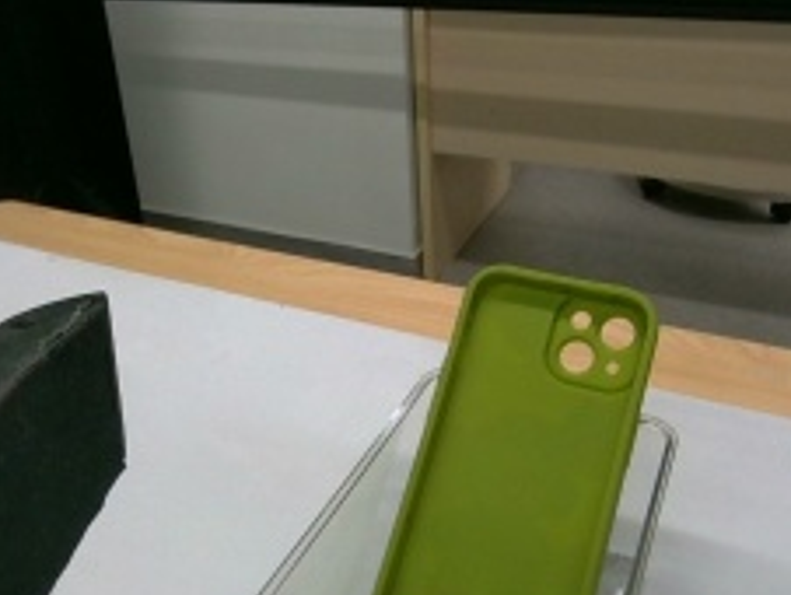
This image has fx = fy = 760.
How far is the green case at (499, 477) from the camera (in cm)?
28.1
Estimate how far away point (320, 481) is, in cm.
36.1
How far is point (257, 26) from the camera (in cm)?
160.9
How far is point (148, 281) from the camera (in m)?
0.543
